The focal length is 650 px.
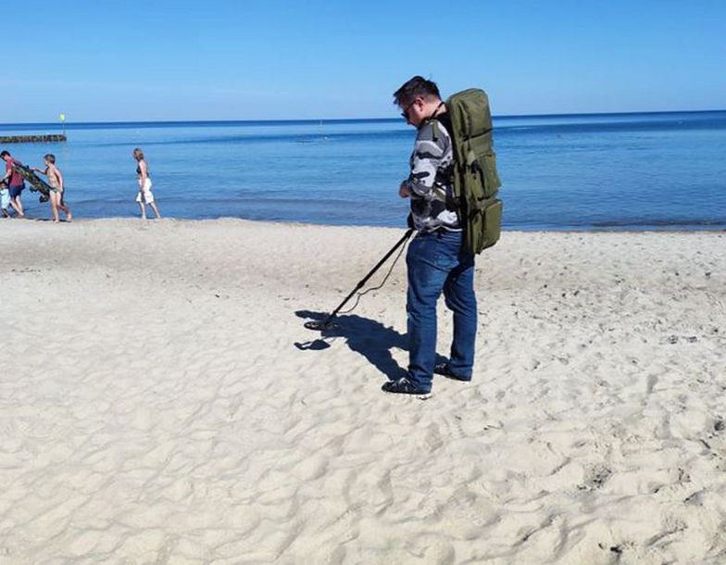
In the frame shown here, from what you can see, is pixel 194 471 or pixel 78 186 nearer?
pixel 194 471

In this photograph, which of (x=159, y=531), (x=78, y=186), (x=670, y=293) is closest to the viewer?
(x=159, y=531)

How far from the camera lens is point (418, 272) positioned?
4469mm

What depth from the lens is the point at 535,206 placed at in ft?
69.1

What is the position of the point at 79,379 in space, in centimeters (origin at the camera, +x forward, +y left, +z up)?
(552, 241, -82)

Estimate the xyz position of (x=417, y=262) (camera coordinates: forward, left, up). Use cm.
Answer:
(446, -37, 14)

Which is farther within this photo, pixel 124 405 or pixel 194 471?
pixel 124 405

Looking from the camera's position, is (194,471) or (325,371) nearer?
(194,471)

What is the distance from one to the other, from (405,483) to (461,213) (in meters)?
1.76

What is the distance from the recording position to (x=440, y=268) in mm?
4430

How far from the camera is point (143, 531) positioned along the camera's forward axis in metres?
3.52

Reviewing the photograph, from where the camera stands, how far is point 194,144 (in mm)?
72625

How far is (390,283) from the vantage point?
9.26 meters

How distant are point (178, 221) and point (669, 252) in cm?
1149

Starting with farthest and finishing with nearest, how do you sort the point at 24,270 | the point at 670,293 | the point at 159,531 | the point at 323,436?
the point at 24,270
the point at 670,293
the point at 323,436
the point at 159,531

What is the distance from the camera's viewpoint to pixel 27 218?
18344 mm

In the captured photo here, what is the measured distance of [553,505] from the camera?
3.45m

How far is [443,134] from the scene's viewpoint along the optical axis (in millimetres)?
4168

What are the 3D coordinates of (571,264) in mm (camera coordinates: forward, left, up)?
(9891, -3174, 274)

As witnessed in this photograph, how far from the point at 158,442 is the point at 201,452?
1.22 ft

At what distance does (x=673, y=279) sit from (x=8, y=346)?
25.9 feet

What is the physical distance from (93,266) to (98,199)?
15459mm

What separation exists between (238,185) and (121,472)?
25.9 metres
